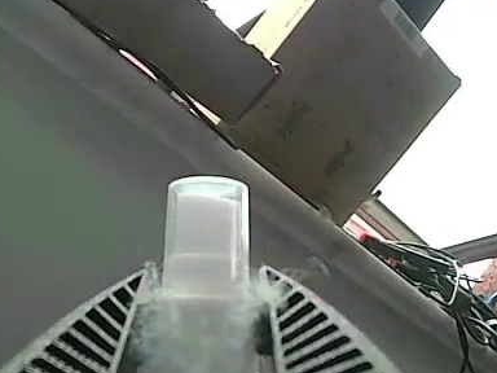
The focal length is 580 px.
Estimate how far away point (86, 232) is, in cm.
42.7
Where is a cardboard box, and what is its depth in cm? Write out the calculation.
Location: (361, 86)
Edge pixels: (260, 18), (411, 143)
Size in pixels = sqrt((411 - 260)^2 + (143 - 18)^2) = 196 px
Actual size: about 20.2 cm
Distance = focal length * actual size / size in pixels = 580 * 20.2 / 196 = 59.8 cm
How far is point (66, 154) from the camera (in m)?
0.398
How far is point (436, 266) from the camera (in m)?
0.761
